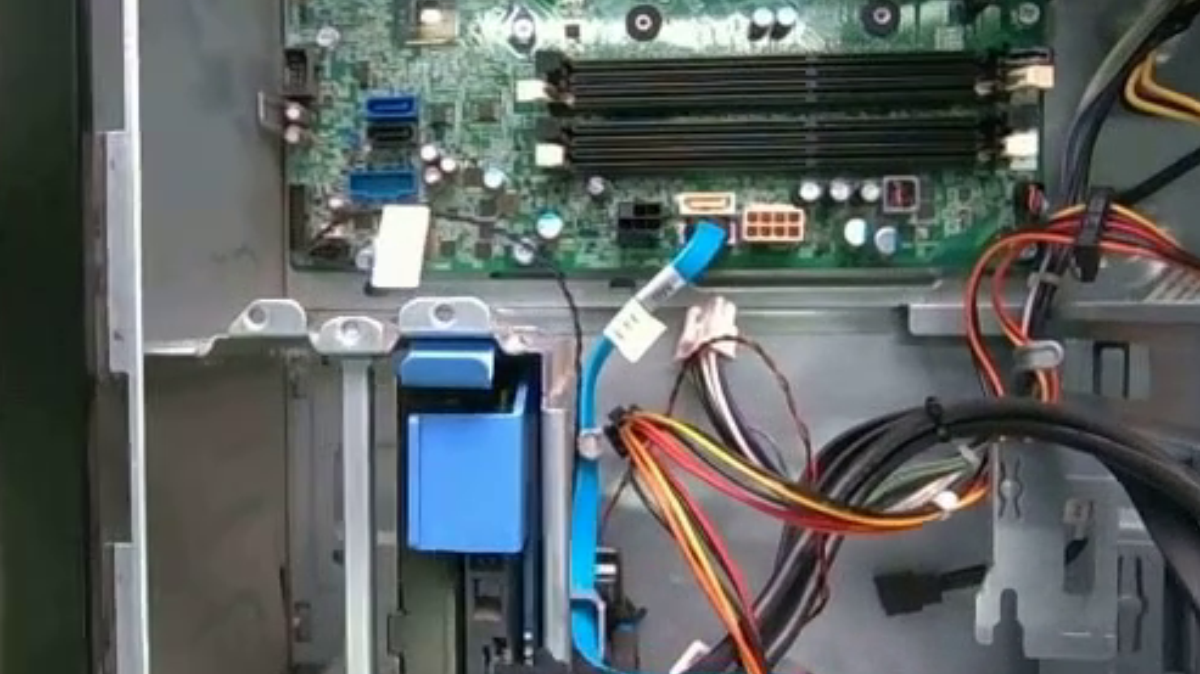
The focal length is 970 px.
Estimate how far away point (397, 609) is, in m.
0.191
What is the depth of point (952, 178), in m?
0.305
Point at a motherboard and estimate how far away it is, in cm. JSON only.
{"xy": [604, 10], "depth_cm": 31.5}
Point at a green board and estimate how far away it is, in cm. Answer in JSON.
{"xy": [415, 10], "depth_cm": 32.2}
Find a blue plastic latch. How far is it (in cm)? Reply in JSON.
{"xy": [470, 458], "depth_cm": 18.2}
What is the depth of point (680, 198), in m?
0.307
